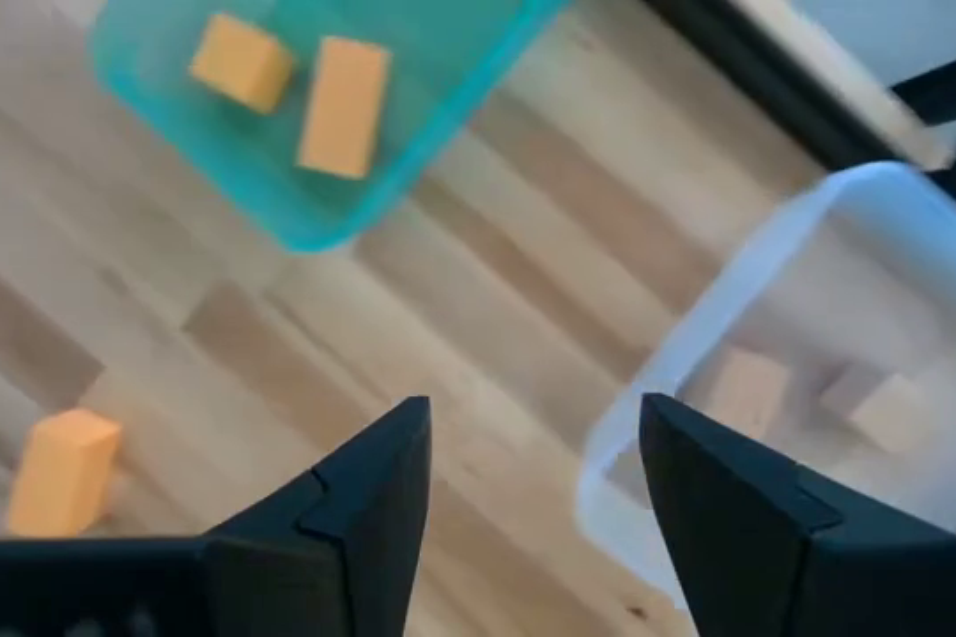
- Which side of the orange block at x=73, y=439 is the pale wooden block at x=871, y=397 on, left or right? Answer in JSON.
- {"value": "right"}
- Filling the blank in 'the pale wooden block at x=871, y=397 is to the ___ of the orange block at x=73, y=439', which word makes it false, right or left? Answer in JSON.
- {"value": "left"}
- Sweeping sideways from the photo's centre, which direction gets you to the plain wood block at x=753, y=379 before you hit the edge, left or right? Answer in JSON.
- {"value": "right"}
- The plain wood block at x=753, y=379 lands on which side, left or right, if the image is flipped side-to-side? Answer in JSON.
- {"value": "left"}
